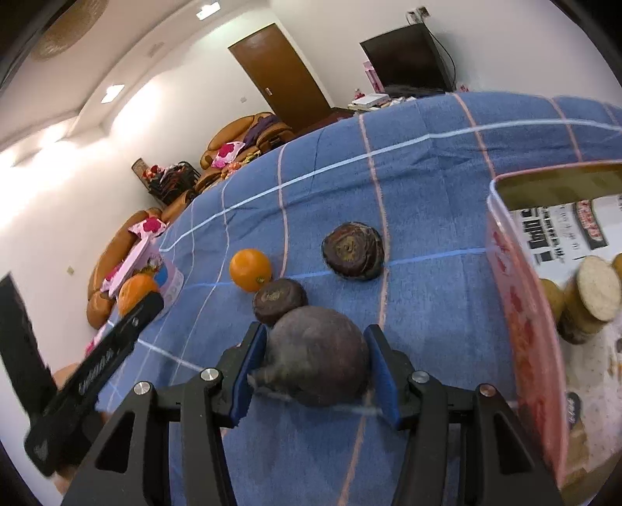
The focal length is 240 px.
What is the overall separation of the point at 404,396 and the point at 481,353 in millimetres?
56

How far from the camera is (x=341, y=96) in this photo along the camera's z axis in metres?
2.882

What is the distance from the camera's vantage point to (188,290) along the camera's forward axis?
273 mm

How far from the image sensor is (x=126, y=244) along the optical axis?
2.321m

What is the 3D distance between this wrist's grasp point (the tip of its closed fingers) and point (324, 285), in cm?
4.8

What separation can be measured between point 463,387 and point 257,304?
13.3 cm

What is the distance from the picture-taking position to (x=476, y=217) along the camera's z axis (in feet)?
0.425

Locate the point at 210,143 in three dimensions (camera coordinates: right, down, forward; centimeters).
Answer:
(-162.8, -196.7, 316.8)

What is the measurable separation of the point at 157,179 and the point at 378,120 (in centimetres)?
413.5

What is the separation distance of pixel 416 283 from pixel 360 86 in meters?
2.964

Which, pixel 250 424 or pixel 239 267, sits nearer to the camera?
pixel 250 424

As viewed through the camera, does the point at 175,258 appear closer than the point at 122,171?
Yes

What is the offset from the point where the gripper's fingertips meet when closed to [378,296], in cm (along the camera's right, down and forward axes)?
(3.8, -1.9, 1.2)

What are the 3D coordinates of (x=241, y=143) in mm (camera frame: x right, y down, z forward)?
(-1018, -1764, 2939)

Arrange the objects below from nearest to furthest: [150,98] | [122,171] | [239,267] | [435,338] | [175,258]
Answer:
[435,338] → [239,267] → [175,258] → [150,98] → [122,171]

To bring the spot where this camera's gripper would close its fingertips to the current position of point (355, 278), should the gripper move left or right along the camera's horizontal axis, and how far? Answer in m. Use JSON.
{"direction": "right", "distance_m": 0.026}

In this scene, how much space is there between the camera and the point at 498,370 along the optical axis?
7.9 centimetres

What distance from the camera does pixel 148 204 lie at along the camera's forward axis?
132.70 inches

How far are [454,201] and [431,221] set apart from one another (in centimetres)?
2.3

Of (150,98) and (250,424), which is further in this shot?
(150,98)

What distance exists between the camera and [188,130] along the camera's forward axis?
3.172 metres

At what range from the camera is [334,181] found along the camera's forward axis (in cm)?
18.7

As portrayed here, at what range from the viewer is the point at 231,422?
5.9 cm

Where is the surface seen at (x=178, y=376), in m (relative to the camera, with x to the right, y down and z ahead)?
(-0.126, 0.101, 0.181)

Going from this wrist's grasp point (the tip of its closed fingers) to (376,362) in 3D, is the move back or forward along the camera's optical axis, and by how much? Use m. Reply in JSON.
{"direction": "back", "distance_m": 0.037}

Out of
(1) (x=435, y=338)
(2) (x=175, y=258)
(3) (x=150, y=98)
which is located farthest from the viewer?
(3) (x=150, y=98)

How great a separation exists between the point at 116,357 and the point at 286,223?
175 millimetres
